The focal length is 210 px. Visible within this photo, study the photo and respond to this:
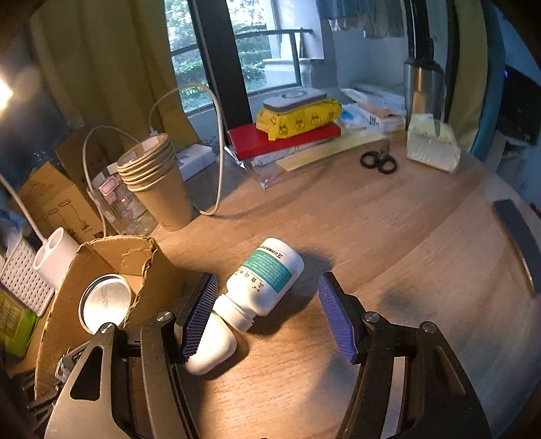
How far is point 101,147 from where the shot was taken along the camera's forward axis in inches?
9.98

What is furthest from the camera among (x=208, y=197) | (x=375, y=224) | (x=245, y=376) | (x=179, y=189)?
(x=208, y=197)

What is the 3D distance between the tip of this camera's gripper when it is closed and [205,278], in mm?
42

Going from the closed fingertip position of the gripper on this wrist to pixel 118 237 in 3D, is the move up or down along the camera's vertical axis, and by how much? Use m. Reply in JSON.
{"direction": "up", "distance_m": 0.021}

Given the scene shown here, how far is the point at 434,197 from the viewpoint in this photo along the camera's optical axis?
0.213m

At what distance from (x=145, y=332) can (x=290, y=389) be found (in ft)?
0.394

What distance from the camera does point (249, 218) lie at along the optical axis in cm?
25.1

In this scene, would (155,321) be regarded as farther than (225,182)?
No

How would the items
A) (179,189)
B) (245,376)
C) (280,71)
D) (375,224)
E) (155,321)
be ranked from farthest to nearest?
(280,71) → (179,189) → (375,224) → (245,376) → (155,321)

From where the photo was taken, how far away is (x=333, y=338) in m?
0.142

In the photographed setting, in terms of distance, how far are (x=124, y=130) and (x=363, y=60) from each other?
7.870 ft

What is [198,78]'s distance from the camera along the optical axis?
1.916 meters

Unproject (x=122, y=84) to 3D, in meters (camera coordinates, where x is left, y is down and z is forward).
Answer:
(0.241, -0.228, 0.227)

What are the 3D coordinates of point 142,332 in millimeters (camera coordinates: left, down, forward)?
(49, 43, 62)

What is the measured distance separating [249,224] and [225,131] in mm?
324

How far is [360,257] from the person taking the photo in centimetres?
18.8

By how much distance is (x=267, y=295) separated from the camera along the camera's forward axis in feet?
0.479

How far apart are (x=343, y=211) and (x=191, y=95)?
2377mm

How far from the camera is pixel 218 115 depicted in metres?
0.172

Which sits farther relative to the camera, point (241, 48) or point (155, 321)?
point (241, 48)

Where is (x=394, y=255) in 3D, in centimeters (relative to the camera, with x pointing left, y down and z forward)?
(-12.7, 3.4, 17.9)

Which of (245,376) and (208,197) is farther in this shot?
(208,197)

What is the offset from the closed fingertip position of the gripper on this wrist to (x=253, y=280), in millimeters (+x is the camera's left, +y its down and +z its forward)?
(12, 6, 18)

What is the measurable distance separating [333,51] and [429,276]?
221.6 cm

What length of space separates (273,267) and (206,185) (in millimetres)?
216

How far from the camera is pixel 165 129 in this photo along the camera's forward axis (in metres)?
0.318

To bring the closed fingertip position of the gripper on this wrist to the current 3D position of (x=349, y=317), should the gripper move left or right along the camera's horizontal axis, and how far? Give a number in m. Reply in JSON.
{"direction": "right", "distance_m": 0.033}
